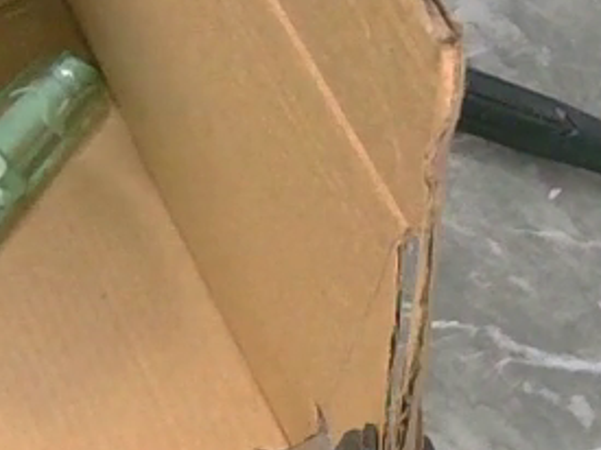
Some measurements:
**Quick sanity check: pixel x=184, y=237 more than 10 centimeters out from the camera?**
yep

